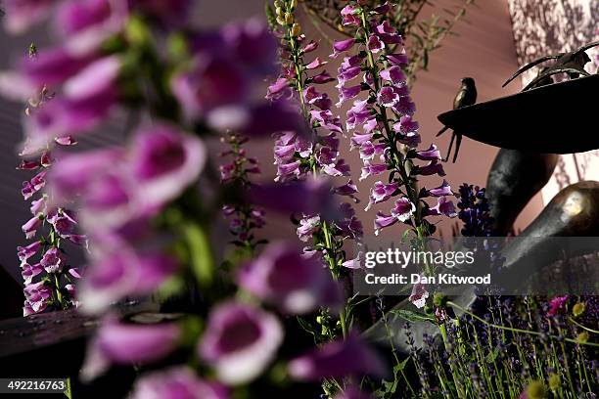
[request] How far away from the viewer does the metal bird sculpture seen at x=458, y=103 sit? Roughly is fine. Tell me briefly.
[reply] About 2.2 meters.
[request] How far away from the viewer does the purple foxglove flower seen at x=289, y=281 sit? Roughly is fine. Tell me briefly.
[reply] About 0.4 meters.
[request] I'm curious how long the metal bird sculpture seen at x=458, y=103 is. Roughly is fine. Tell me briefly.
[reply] Roughly 0.2 meters at its longest.
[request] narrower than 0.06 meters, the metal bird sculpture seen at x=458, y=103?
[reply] yes
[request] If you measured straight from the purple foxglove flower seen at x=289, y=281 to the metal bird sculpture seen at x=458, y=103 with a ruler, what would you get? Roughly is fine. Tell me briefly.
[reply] ~1.8 meters
